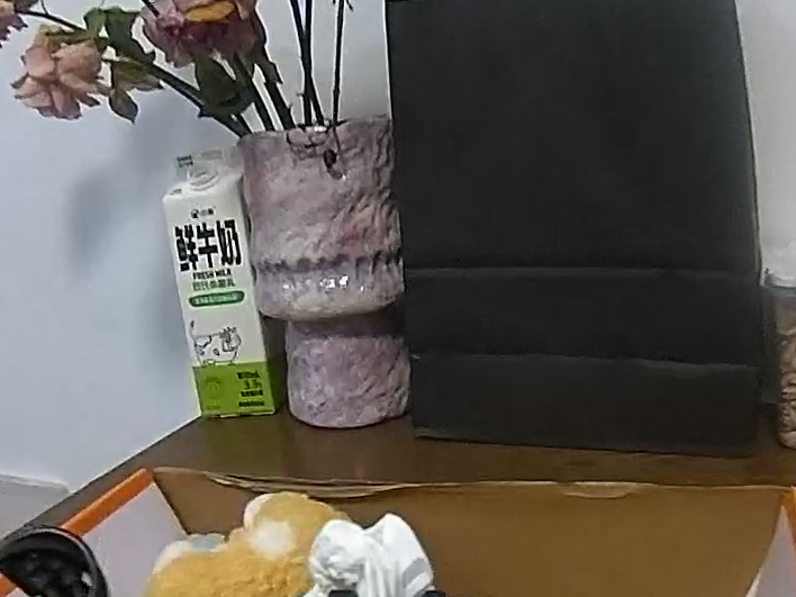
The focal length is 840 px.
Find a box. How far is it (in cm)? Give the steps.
Position in the image: (205, 211)
Edges: (195, 154), (242, 413)
Size in pixels = √((242 - 195)² + (413 - 154)²) = 263 px
Actual size ≈ 23.5 cm
Distance = focal length × actual size / size in pixels = 840 × 23.5 / 263 = 75.1 cm
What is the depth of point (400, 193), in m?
0.59
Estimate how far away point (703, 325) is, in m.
0.52
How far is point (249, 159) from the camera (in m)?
0.62
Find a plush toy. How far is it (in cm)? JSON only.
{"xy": [211, 582], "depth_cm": 33.4}
